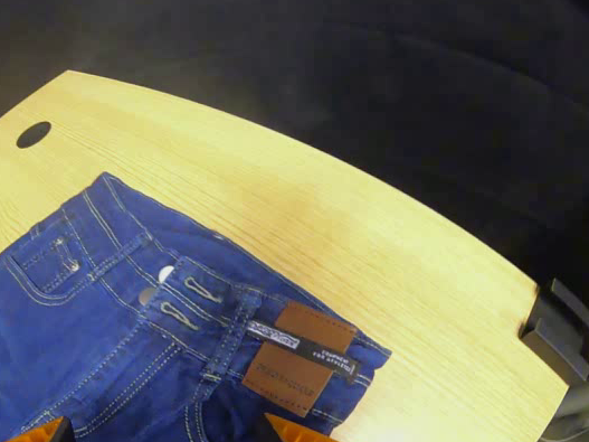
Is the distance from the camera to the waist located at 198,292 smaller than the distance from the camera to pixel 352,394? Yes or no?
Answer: no
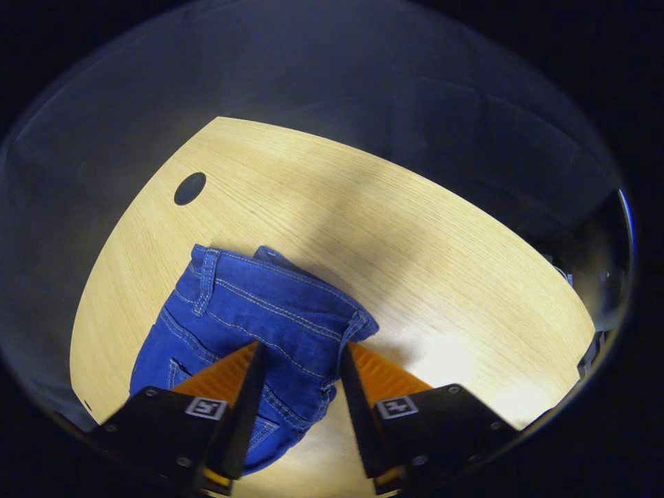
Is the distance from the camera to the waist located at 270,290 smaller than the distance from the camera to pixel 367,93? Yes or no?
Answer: yes
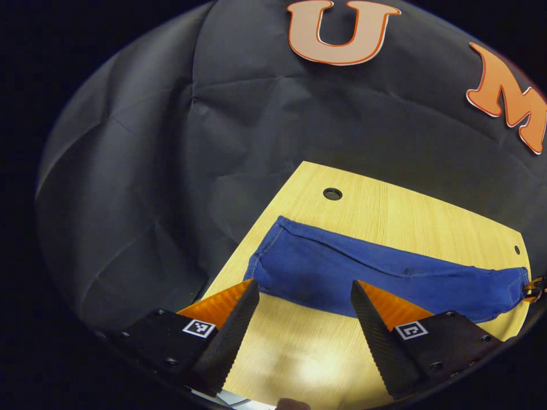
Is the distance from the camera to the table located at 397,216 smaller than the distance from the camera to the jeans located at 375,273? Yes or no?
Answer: no
